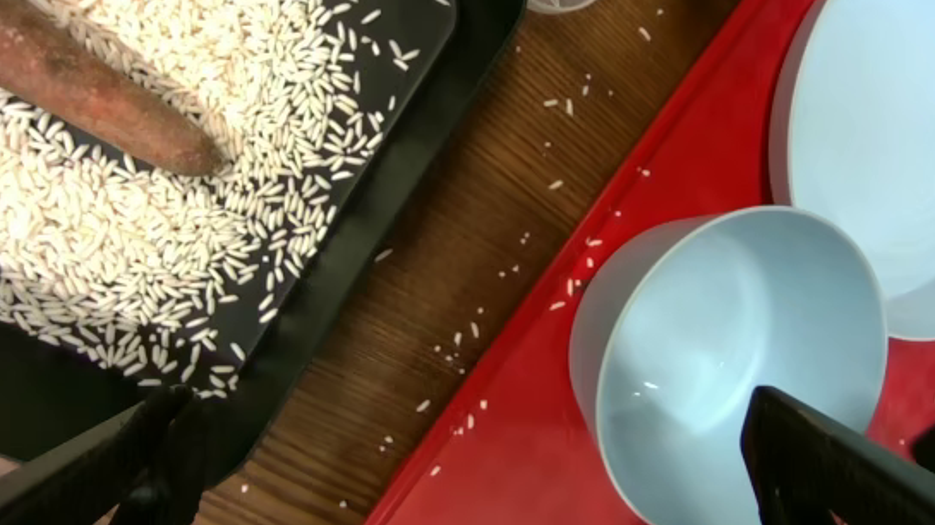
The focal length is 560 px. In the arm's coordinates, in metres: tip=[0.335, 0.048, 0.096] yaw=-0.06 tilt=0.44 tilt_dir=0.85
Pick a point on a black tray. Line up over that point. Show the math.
Black tray: at (18, 395)
Spot straight below the gripper: (391, 279)
Gap right in the picture ≈ -0.106 m
Gap up in the picture ≈ -0.023 m
Picture right, in the arm's axes = (cos(yaw), sin(yaw)) = (cos(-0.06), sin(-0.06)) = (0.998, -0.060)
Picture up, in the arm's axes = (-sin(yaw), cos(yaw)) = (0.060, 0.998)
Move = gap right × picture right + gap up × picture up = -0.106 × (0.998, -0.060) + (-0.023) × (0.060, 0.998) = (-0.107, -0.017) m
Target = tip + move = (0.335, 0.048) + (-0.107, -0.017) = (0.228, 0.031) m
Length of the move = √((-0.107)² + (-0.017)²) = 0.108 m
Lined up before the move (within 0.02 m)? 0.108 ≥ 0.02, so no
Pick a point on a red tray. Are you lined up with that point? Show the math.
Red tray: at (508, 472)
Spot straight below the gripper: (391, 279)
Gap right in the picture ≈ 0.046 m
Gap up in the picture ≈ -0.080 m
Picture right, in the arm's axes = (cos(yaw), sin(yaw)) = (cos(-0.06), sin(-0.06)) = (0.998, -0.060)
Picture up, in the arm's axes = (-sin(yaw), cos(yaw)) = (0.060, 0.998)
Move = gap right × picture right + gap up × picture up = 0.046 × (0.998, -0.060) + (-0.080) × (0.060, 0.998) = (0.041, -0.083) m
Target = tip + move = (0.335, 0.048) + (0.041, -0.083) = (0.376, -0.035) m
Length of the move = √(0.041² + (-0.083)²) = 0.093 m
Lined up (within 0.02 m)? 0.093 ≥ 0.02, so no
